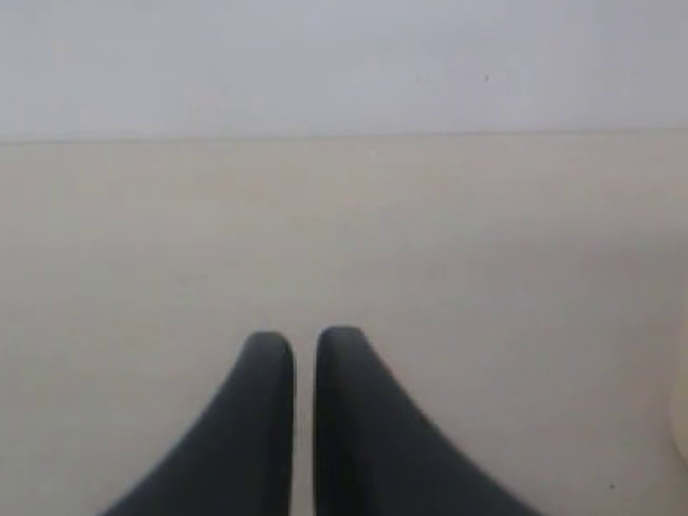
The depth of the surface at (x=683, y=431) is 38 cm.
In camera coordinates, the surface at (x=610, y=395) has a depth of 43 cm.
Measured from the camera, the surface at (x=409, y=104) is 70 cm away.
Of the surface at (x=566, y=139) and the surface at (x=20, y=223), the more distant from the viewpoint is the surface at (x=566, y=139).
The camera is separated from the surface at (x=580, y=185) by 63 cm.
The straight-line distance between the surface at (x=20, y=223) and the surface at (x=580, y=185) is 39 cm.
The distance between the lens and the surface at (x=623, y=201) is 61 cm.
